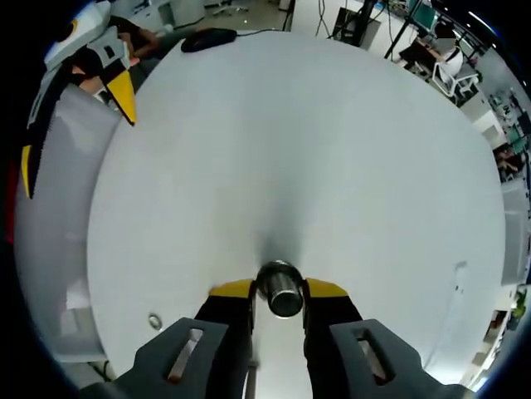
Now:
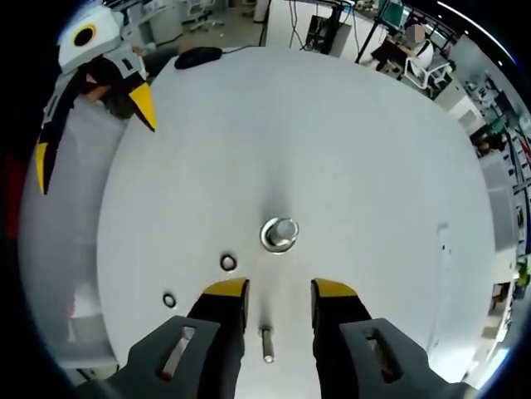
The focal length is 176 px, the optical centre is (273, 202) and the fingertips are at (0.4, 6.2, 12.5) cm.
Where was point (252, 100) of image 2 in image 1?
[266, 91]
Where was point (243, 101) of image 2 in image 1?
[254, 93]
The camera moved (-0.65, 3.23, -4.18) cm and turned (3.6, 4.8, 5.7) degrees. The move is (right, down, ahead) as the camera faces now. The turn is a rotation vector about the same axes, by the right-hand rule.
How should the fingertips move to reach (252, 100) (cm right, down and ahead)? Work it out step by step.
Same point in image 1: (266, 91)
Lens distortion: too large to triangulate
Depth by eye ≈ 24.5 cm
Right of the camera ≈ -3.2 cm
Down from the camera ≈ -16.3 cm
From the fingertips = (right, down, depth) − fingertips = (-3.2, -16.3, 24.5) − (0.4, 6.2, 12.5) = (-3.6, -22.5, 12.0) cm
Between the fingers? no
